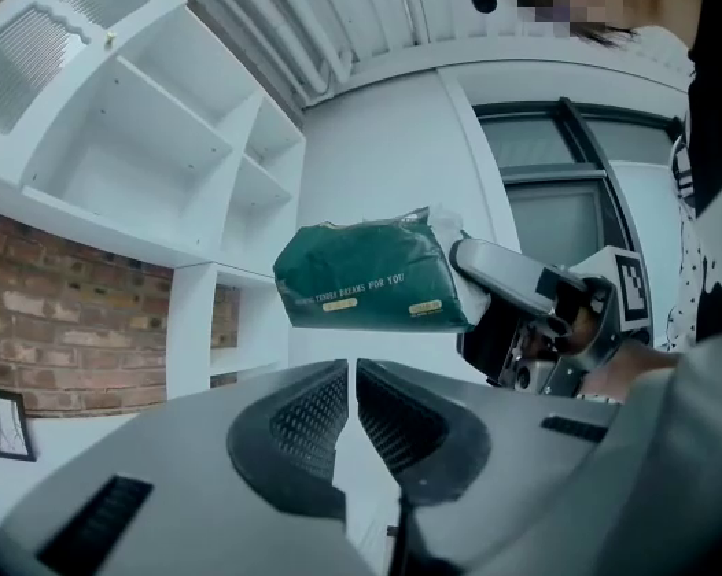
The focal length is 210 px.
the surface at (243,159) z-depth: 47.3 cm
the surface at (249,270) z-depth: 51.1 cm
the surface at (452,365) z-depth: 71.2 cm
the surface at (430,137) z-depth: 88.9 cm
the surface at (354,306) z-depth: 14.6 cm
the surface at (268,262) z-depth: 69.4 cm
